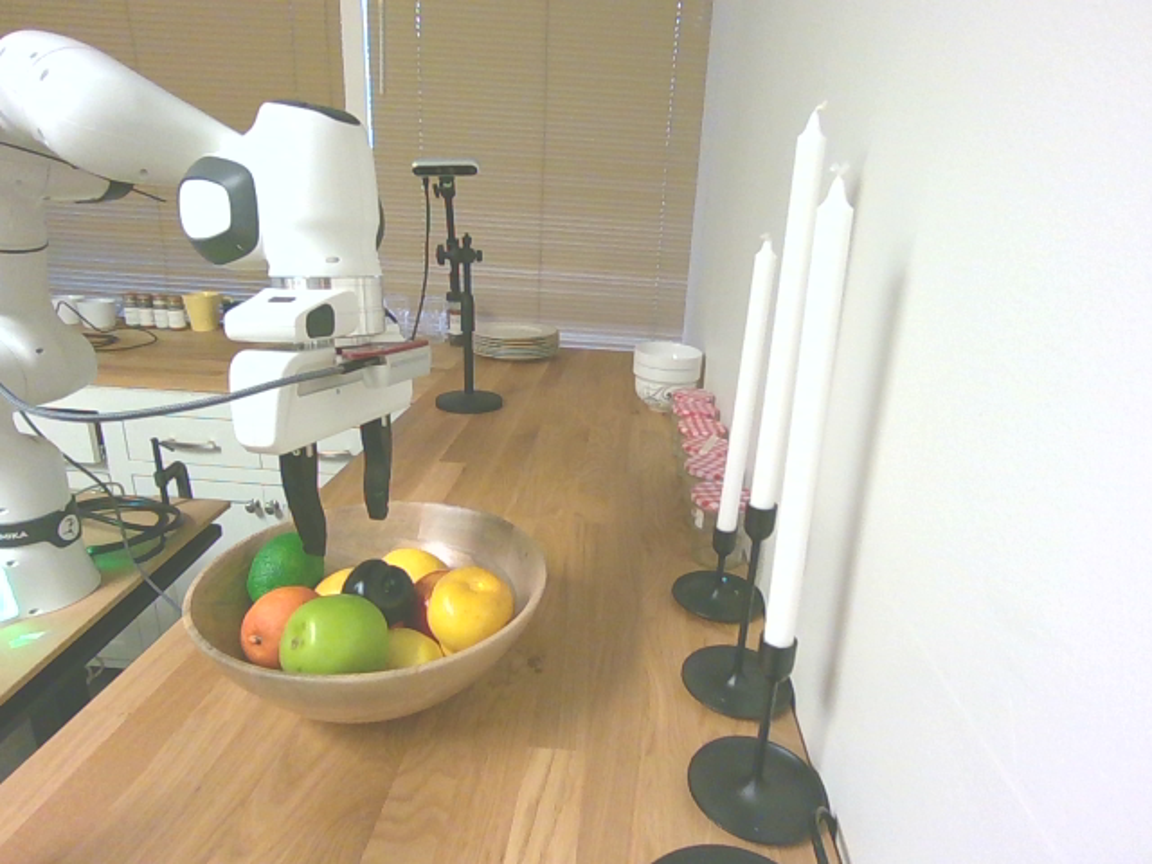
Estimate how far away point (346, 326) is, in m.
0.540
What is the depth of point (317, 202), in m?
0.519
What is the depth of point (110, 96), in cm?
64.0
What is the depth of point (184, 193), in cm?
56.2
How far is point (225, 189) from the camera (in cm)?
53.2
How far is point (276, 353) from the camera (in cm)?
49.7
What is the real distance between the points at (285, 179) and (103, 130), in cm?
27.2
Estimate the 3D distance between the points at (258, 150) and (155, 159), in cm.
23.1
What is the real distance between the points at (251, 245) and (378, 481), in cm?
22.7
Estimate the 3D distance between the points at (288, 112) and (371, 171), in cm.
6.9
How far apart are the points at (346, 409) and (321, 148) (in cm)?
19.9
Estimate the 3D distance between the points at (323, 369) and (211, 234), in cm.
13.5
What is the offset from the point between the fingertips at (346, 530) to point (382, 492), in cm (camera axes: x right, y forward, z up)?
2.3, 3.2, 3.1
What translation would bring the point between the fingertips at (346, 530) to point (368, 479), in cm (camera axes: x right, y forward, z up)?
1.0, 3.0, 4.2
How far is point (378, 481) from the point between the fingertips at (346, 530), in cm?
5.3
